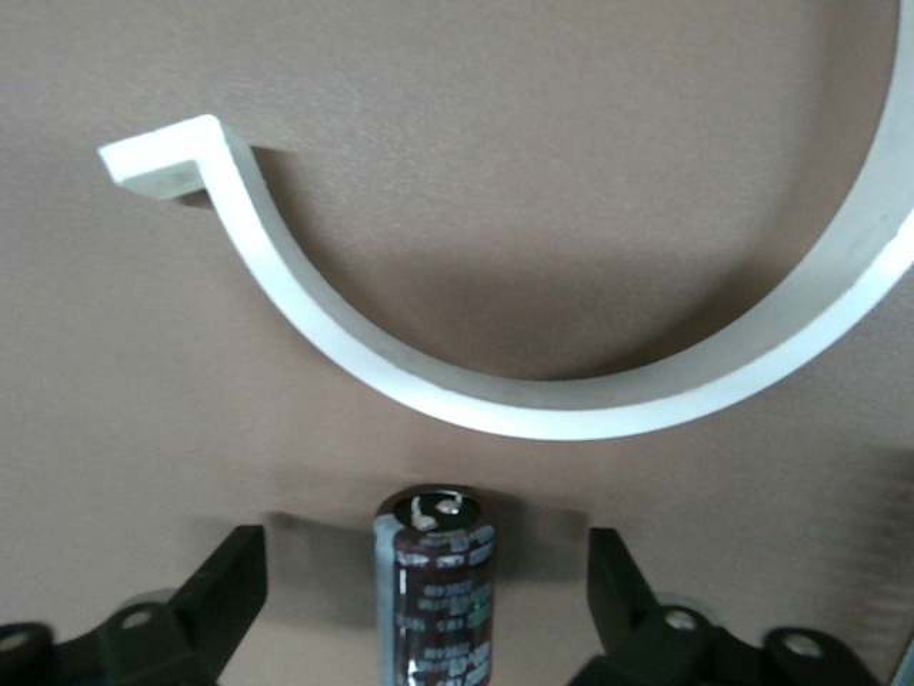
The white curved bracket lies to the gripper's right.
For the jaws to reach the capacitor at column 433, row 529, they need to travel 0.4 cm to the right, 2.3 cm up and 3.3 cm back.
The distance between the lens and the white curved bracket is 11.4 cm.
